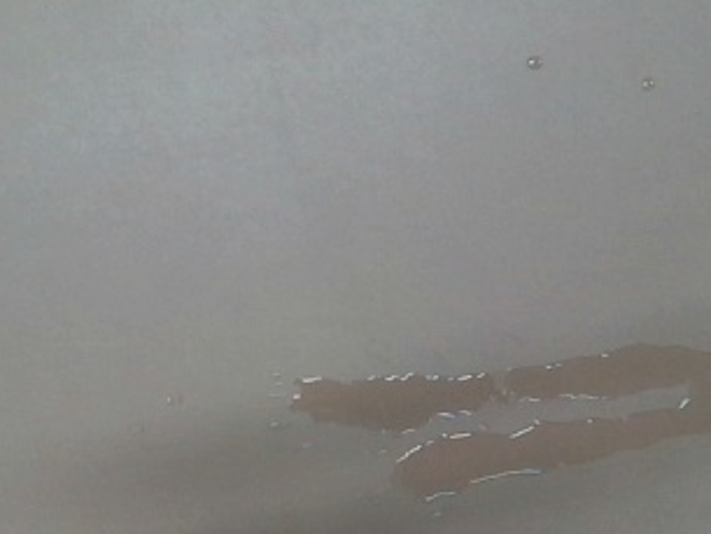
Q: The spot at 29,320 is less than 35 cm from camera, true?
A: No.
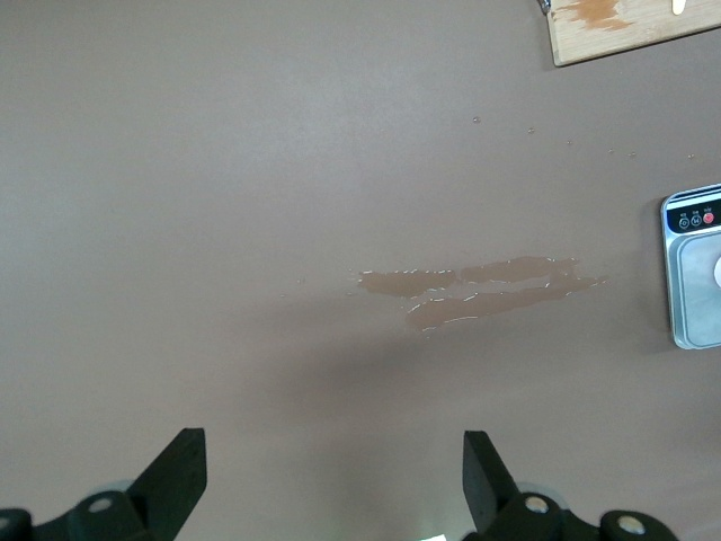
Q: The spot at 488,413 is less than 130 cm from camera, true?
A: Yes.
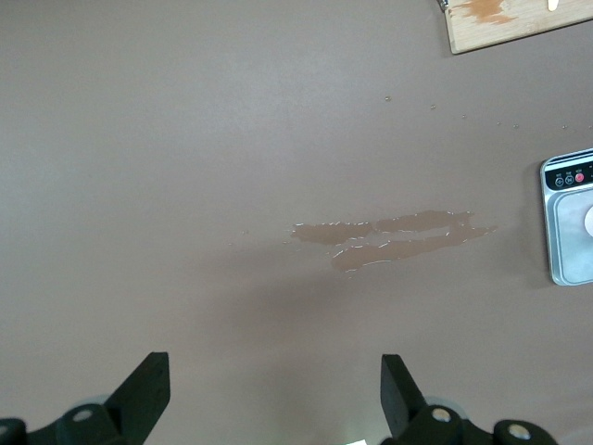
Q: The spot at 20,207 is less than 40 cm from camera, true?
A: No.
